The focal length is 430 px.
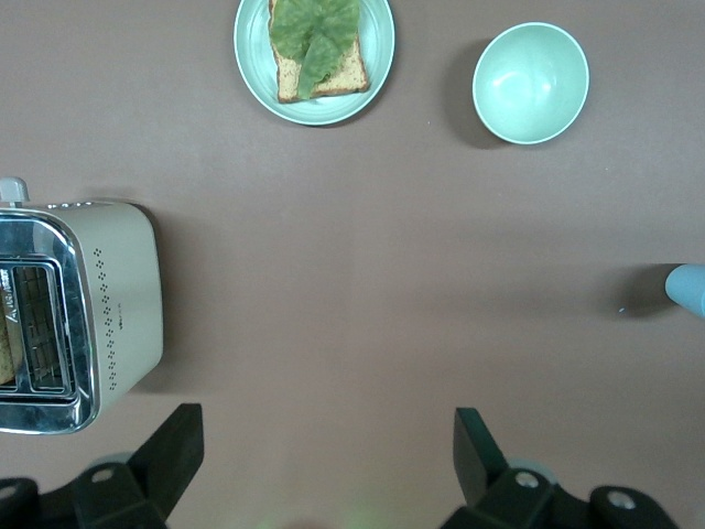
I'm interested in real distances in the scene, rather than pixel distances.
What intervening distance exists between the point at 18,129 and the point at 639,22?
0.823 m

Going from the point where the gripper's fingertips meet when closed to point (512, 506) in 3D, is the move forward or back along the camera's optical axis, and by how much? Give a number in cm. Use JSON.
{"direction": "back", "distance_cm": 7.0}

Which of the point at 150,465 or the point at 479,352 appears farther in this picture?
the point at 479,352

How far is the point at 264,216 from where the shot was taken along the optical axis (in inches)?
23.33

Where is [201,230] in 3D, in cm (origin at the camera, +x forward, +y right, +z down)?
(59.9, -21.8, -5.4)

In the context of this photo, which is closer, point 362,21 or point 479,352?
point 362,21

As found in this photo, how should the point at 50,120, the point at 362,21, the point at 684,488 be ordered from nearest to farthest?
the point at 362,21, the point at 50,120, the point at 684,488

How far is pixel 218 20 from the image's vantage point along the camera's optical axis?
1.777 ft

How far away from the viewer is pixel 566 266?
59.4 centimetres

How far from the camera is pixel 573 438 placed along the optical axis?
0.648 metres

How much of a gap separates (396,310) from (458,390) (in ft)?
0.518

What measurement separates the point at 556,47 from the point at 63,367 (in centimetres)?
67.1

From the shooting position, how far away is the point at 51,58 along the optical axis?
0.557 metres

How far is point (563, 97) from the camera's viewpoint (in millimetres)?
520

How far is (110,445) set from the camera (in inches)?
26.55

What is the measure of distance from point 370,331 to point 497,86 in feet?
1.206

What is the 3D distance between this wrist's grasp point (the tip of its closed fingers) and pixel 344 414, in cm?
51.3

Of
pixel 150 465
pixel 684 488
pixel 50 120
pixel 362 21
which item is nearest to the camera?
pixel 150 465

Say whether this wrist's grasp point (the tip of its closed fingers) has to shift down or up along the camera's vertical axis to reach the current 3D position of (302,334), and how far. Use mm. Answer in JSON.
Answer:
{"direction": "down", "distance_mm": 33}

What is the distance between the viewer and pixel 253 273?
61.0 centimetres

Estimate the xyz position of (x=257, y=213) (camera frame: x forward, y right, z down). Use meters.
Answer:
(0.592, -0.137, -0.078)

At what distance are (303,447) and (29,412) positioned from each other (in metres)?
0.363

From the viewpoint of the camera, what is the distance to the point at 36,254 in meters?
0.427

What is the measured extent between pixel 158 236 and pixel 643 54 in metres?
0.686

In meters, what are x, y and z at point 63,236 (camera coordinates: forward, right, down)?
(0.426, -0.295, -0.033)

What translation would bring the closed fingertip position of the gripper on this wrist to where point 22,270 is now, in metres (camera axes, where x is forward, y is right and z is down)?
(0.272, -0.333, -0.061)

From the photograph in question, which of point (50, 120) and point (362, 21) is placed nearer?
point (362, 21)
